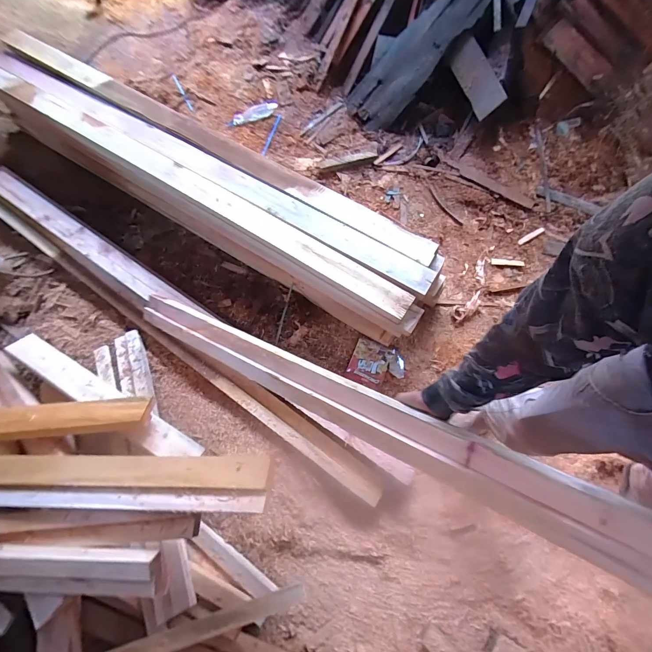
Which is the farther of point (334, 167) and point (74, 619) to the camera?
point (334, 167)

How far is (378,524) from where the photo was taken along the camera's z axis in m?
1.058

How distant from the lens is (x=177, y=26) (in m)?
2.091

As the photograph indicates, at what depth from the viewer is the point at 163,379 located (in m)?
1.272

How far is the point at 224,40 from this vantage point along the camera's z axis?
183.0cm

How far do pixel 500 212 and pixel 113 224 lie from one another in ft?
5.639

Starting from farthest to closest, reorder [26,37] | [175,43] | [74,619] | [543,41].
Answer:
1. [175,43]
2. [26,37]
3. [543,41]
4. [74,619]

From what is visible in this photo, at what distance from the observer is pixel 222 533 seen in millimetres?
1056

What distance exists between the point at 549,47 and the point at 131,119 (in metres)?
1.709

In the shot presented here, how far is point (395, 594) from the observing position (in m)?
0.996

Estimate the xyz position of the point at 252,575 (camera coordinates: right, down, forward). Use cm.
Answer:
(-20.9, 72.6, 99.8)

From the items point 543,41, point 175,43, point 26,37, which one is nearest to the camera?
point 543,41

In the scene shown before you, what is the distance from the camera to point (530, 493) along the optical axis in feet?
1.576

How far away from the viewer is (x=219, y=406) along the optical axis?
3.835 feet

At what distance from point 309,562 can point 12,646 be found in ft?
2.487

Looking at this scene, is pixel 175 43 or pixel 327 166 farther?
pixel 175 43

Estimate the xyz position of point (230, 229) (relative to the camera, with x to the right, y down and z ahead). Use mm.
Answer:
(-345, -358, 1215)

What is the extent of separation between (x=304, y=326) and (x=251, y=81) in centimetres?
138.3

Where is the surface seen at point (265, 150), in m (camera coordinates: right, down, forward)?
(-0.285, -0.854, 1.583)

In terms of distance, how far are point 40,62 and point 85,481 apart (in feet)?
6.008

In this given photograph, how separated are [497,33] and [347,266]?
1.222 m

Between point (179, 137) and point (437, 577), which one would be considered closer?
point (437, 577)

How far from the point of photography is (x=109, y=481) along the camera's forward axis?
891mm
